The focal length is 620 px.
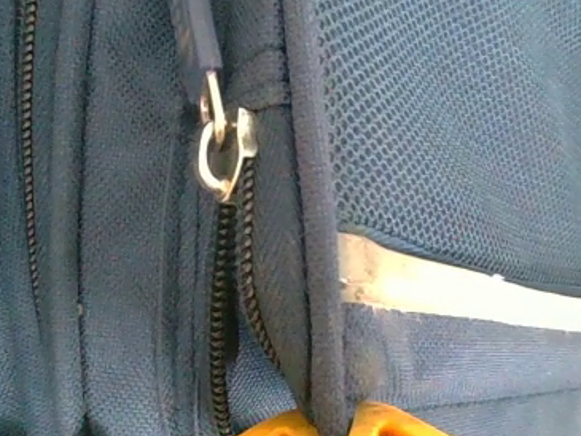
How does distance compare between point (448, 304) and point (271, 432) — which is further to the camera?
point (448, 304)

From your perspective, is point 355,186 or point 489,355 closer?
point 355,186

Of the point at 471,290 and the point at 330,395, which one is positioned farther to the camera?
the point at 471,290

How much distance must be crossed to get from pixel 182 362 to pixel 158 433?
0.053 ft

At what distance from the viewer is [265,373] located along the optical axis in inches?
3.86

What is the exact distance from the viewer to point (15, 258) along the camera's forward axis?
0.365 ft

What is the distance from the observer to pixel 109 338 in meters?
0.11

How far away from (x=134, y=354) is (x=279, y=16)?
0.06 m

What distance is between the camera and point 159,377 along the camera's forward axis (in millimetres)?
106

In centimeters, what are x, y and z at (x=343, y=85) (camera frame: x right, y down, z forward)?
(0.8, -1.9, 8.9)

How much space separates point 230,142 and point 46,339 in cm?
5.0

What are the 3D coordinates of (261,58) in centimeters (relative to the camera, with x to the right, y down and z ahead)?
(-0.4, -2.2, 8.5)

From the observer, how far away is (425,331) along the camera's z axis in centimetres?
10.7

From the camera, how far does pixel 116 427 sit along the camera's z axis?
0.365ft

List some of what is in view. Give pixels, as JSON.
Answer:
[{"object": "mesh pocket", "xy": [494, 72]}]

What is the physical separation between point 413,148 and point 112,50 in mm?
51

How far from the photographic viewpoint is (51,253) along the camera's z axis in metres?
0.10

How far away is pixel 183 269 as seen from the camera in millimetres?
102
